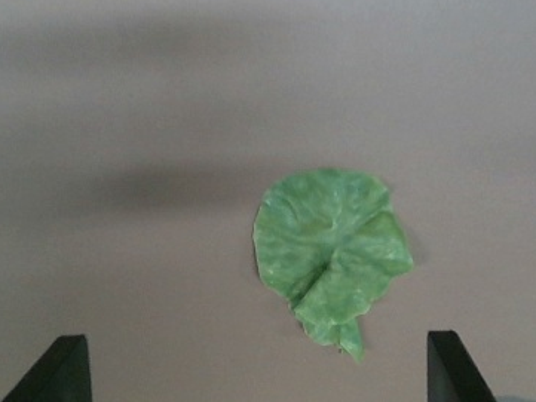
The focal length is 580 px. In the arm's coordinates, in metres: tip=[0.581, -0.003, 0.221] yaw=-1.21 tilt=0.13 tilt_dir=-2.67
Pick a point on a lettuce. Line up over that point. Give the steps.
Lettuce: at (330, 257)
Where the gripper would land: (272, 139)
Gap right in the picture ~ 0.038 m
Gap up in the picture ~ -0.083 m
Picture right, in the arm's axes = (cos(yaw), sin(yaw)) = (cos(-1.21), sin(-1.21)) = (0.353, -0.936)
Picture up, in the arm's axes = (-sin(yaw), cos(yaw)) = (0.936, 0.353)
Move = gap right * picture right + gap up * picture up = 0.038 * (0.353, -0.936) + (-0.083) * (0.936, 0.353) = (-0.064, -0.065) m
Target = tip + move = (0.581, -0.003) + (-0.064, -0.065) = (0.517, -0.068) m
Length of the move = sqrt((-0.064)**2 + (-0.065)**2) = 0.091 m
Lined up before moving (within 0.02 m)? 0.091 >= 0.02, so no
